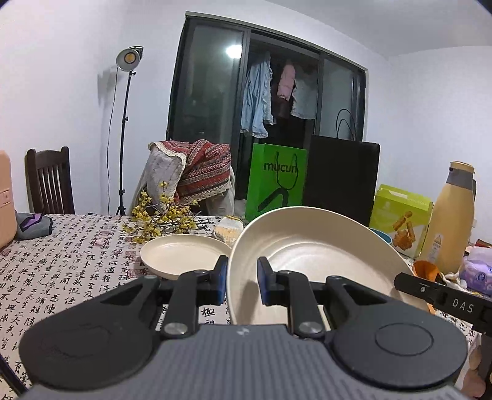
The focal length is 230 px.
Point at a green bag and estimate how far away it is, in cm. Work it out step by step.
Pixel: (276, 181)
Endpoints: (249, 181), (304, 187)
Size in pixels = sqrt((304 - 249)^2 + (187 - 181)^2) = 55 px
Actual size ≈ 19.6 cm
Distance = focal length * actual size / size in pixels = 230 * 19.6 / 55 = 82.0 cm
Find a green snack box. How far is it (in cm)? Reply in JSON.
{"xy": [399, 221], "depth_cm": 62.6}
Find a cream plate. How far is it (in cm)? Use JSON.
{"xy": [310, 261], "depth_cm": 19.6}
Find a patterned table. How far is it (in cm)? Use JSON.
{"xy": [61, 270], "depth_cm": 34.4}
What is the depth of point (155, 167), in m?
1.140
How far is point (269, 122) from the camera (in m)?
2.821
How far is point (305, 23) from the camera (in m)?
2.022
